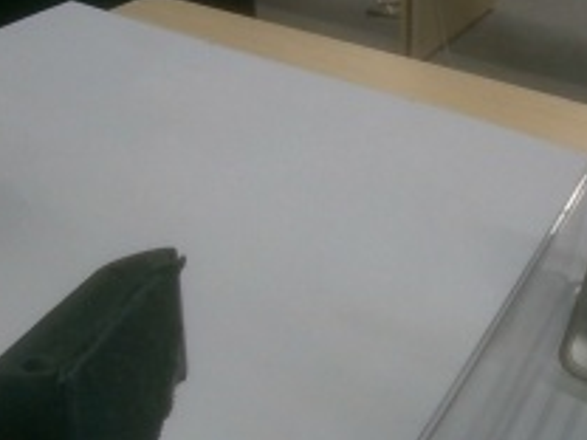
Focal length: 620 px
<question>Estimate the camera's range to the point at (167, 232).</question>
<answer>0.349 m</answer>
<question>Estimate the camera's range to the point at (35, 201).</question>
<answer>0.385 m</answer>
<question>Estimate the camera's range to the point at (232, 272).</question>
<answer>0.319 m</answer>
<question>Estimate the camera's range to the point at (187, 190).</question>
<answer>0.379 m</answer>
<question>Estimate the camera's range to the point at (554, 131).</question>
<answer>0.427 m</answer>
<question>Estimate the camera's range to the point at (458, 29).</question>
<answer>2.016 m</answer>
